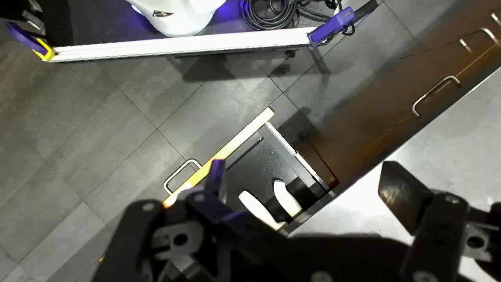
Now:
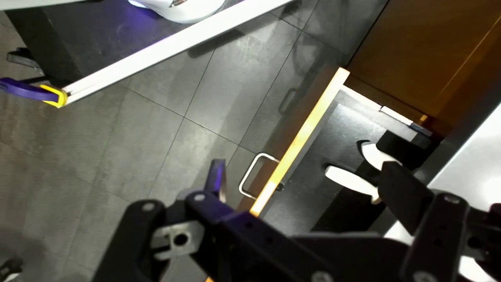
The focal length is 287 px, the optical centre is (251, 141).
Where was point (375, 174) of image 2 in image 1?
[279, 212]
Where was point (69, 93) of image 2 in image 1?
[57, 52]
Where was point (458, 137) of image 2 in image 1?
[338, 191]
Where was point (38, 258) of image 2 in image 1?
out of view
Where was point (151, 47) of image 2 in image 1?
[134, 42]
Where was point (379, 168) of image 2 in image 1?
[284, 207]
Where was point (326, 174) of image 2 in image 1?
[240, 196]
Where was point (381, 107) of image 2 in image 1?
[295, 153]
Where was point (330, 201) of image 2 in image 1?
hidden
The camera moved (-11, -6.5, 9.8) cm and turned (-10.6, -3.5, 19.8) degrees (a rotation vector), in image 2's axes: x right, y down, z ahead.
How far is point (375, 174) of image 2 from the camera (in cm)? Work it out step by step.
Match in image 1: (279, 212)
Lens distortion: small
Corrected for the turn = (279, 212) rotated by (10.6, 3.5, -19.8) degrees = (309, 143)
Shift in x = 309 - 375 = -66 px
Pixels from centre = 309 - 251 = 58 px
Depth = (focal length · move right - pixels from centre · move ahead) / shift = (287 · (-11) - 58 · 9.8) / (-66) = (-3157 - 568.4) / (-66) = -3725.4 / (-66) = 56.4 cm
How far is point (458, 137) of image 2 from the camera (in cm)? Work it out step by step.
Match in image 1: (338, 191)
Lens distortion: small
Corrected for the turn = (338, 191) rotated by (10.6, 3.5, -19.8) degrees = (360, 103)
Shift in x = 360 - 458 = -98 px
Pixels from centre = 360 - 251 = 109 px
Depth = (focal length · move right - pixels from centre · move ahead) / shift = (287 · (-11) - 109 · 9.8) / (-98) = (-3157 - 1068.2) / (-98) = -4225.2 / (-98) = 43.1 cm
